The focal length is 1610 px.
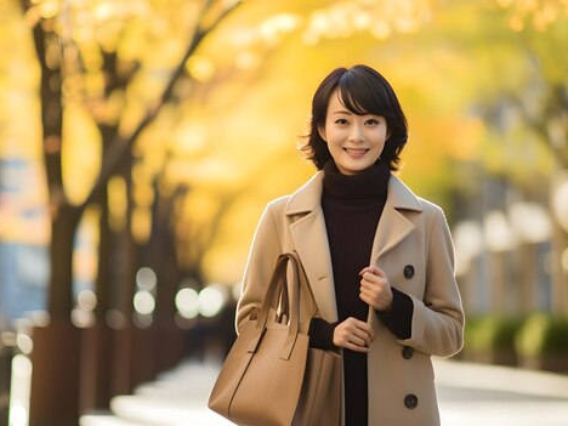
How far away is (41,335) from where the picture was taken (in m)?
16.1

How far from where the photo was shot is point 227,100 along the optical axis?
102ft

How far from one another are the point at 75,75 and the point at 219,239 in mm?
47060

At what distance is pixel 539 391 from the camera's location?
85.0ft

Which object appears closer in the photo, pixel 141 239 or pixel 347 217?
pixel 347 217

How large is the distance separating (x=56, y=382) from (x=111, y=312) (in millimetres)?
6555

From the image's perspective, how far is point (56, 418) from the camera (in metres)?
15.9

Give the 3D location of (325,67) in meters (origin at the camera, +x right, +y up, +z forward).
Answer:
(0.75, 2.62, 28.94)

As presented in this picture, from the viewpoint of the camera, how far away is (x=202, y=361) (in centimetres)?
4343

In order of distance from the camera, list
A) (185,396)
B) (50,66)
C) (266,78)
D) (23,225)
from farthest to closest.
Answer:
(23,225) → (266,78) → (185,396) → (50,66)

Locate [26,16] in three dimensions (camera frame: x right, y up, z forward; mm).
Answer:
(-2351, 1793, 14640)

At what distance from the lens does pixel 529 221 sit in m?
47.7

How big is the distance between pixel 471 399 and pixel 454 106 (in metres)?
14.7

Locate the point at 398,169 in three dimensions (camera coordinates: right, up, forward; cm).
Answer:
(38, 14, 527)

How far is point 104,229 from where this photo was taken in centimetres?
2060

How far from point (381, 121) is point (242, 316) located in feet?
2.46

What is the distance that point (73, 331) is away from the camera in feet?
54.0

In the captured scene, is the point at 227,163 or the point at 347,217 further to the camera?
the point at 227,163

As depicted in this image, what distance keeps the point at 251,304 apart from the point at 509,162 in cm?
3785

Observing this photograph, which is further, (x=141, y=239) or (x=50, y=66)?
(x=141, y=239)

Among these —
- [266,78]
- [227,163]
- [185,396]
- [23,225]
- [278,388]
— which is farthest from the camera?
[23,225]

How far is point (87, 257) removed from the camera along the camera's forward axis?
7659cm

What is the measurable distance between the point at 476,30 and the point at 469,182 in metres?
20.5
